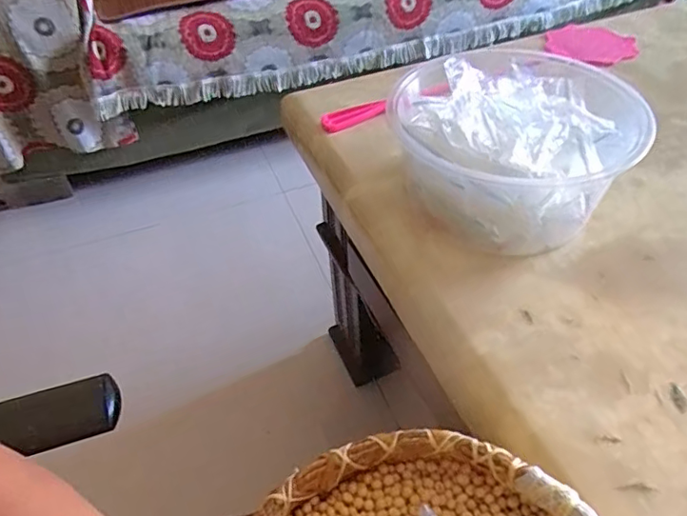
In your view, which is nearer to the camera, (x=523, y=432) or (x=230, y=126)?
(x=523, y=432)

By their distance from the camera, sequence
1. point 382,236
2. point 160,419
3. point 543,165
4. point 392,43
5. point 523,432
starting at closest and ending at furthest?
1. point 523,432
2. point 543,165
3. point 382,236
4. point 160,419
5. point 392,43

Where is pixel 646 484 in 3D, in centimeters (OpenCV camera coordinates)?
(19.8, 14.8, 34.6)

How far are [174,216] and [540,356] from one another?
1.129 metres

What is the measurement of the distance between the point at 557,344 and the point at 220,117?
3.546 feet

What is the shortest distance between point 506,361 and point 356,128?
35.3cm

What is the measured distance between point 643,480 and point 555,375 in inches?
3.45

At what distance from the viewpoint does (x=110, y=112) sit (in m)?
1.173

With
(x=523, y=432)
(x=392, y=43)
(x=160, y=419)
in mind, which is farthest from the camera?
(x=392, y=43)

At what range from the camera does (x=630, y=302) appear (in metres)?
0.447

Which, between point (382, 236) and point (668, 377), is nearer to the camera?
point (668, 377)

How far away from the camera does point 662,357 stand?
0.408 metres

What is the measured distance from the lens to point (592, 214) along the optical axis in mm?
518

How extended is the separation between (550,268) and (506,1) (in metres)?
1.055

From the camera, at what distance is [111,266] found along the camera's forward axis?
131.1 cm

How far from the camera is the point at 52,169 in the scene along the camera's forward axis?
4.176 feet

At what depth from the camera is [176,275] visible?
4.317 ft

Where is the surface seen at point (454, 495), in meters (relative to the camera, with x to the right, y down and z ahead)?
(0.072, 0.155, 0.345)

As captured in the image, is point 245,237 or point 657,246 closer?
point 657,246

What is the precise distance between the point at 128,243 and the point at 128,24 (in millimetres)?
508

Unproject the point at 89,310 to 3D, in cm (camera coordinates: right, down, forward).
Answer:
(-61.1, 12.7, 127.4)

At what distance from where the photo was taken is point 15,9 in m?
1.026

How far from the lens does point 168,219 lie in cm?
135.3
